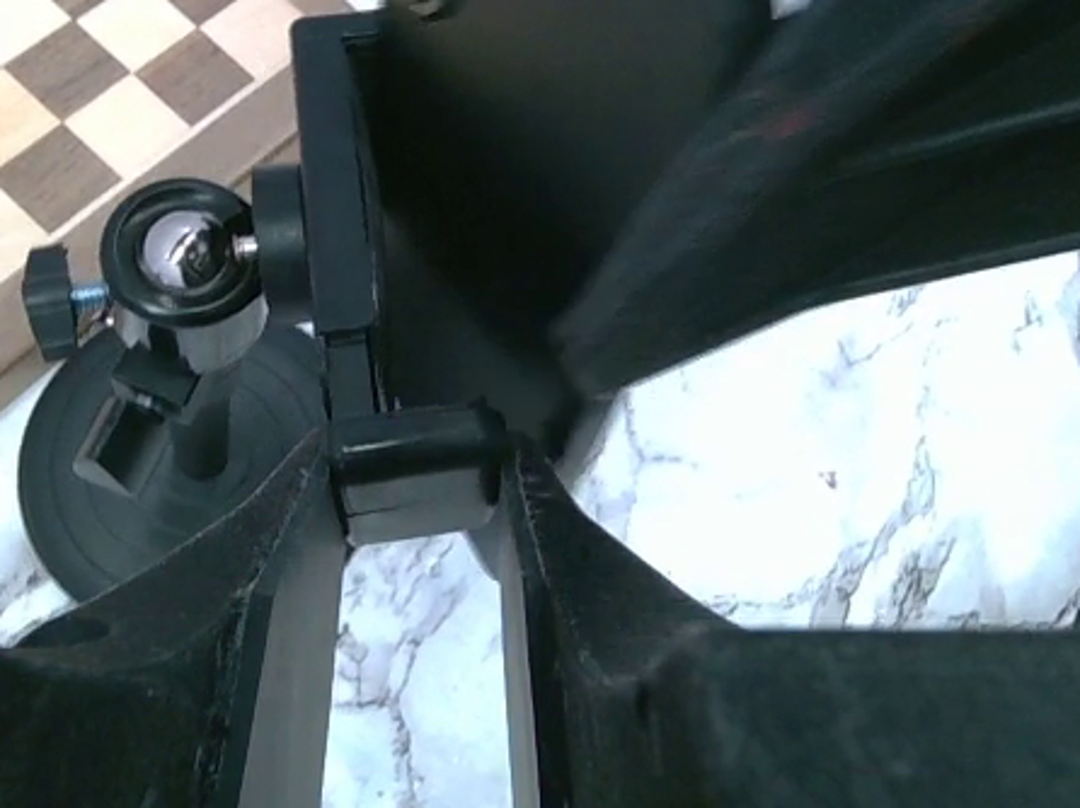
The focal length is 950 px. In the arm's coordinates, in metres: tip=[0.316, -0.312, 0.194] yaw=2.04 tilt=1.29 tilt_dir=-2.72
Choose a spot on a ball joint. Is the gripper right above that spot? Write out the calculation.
Ball joint: at (180, 262)
Going straight down, the gripper lands at: (423, 460)
Error right in the image ≈ -0.040 m
Error up in the image ≈ 0.029 m
Image right, in the arm's axes = (cos(yaw), sin(yaw)) = (cos(2.04), sin(2.04)) = (-0.452, 0.892)
Image up, in the arm's axes = (-sin(yaw), cos(yaw)) = (-0.892, -0.452)
Move = error right · image right + error up · image up = -0.040 · (-0.452, 0.892) + 0.029 · (-0.892, -0.452) = (-0.008, -0.049) m
New position = tip + move = (0.316, -0.312) + (-0.008, -0.049) = (0.308, -0.361) m
Length of the move = √((-0.008)² + (-0.049)²) = 0.050 m
Lined up (within 0.02 m)? 0.050 ≥ 0.02, so no
